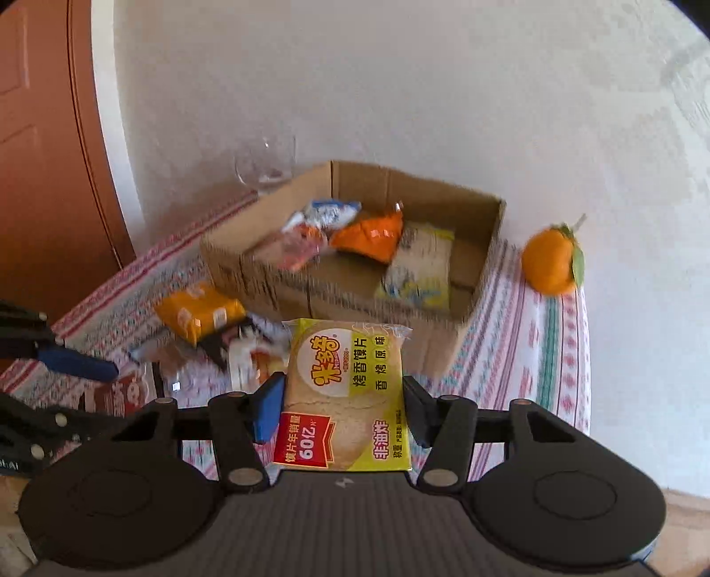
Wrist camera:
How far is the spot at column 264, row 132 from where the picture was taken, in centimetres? 52.0 centimetres
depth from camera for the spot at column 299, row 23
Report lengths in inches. 14.3 inches
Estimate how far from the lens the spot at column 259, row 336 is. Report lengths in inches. 10.9 inches
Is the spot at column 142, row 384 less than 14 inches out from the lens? yes
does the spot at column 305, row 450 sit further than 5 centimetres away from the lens yes
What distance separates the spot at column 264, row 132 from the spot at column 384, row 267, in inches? 14.3 inches
